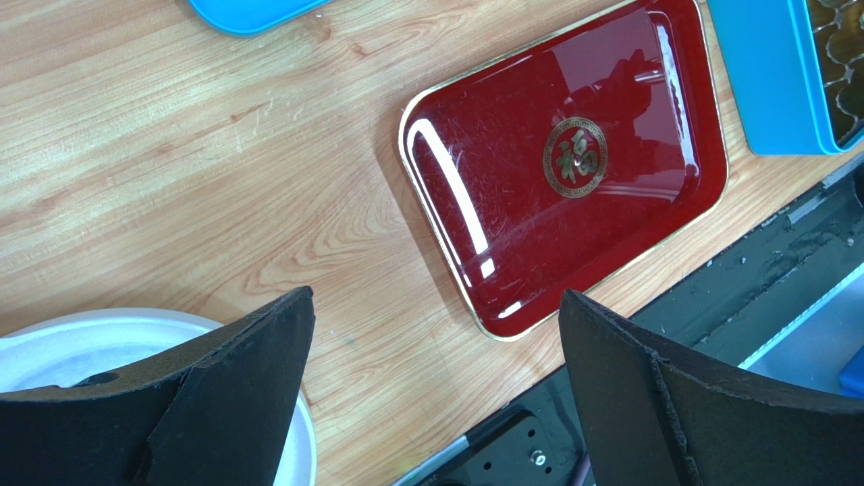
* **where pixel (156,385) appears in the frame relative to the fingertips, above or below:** Below.
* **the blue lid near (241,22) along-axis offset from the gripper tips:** 14.0 cm.
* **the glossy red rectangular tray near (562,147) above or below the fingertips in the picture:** Above.
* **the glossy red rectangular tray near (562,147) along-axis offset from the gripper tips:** 16.4 cm.
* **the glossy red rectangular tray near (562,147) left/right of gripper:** Right.
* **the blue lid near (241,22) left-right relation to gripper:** Left.
